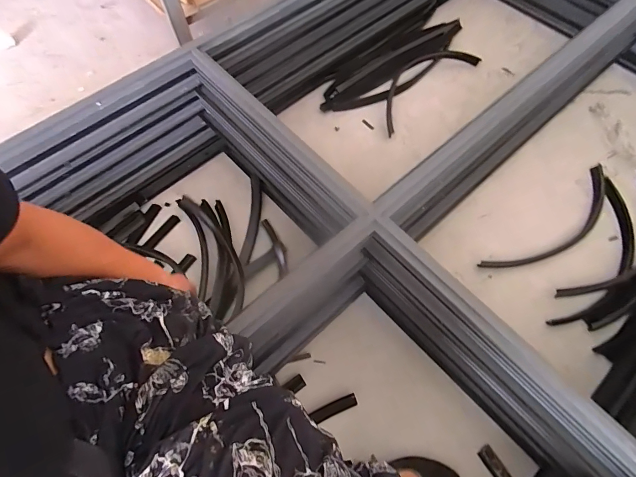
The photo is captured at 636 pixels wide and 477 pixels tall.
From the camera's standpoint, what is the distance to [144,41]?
4.214 feet

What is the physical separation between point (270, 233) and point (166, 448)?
2.103 feet

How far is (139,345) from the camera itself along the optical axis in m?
0.37

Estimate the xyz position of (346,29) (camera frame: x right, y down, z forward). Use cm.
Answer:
(8.6, -63.0, 110.3)

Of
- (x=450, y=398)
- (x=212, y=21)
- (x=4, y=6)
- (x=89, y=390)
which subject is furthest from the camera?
(x=4, y=6)

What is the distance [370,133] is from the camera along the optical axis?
110.4 cm

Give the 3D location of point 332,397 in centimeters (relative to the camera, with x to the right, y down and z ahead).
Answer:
(3.2, 34.0, 78.1)

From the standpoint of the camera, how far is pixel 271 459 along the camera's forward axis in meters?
0.31

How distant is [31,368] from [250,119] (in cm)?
63.9

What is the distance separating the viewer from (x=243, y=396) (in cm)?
35.8

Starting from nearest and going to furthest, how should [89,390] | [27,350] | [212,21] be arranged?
[27,350], [89,390], [212,21]

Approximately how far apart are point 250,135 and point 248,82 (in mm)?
251

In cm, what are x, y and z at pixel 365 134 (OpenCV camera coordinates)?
(14.3, -31.4, 110.5)

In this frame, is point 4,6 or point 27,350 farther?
point 4,6

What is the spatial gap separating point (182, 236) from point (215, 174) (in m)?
0.22

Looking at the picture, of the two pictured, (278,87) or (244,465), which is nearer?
(244,465)

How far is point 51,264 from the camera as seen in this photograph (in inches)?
14.85

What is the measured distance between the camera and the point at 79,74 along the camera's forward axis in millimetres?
1193

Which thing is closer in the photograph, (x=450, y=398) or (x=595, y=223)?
(x=450, y=398)

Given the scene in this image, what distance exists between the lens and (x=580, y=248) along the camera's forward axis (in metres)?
0.94

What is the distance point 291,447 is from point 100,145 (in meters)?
0.77

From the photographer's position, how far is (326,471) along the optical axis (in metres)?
0.32

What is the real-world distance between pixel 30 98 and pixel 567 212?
1675 millimetres
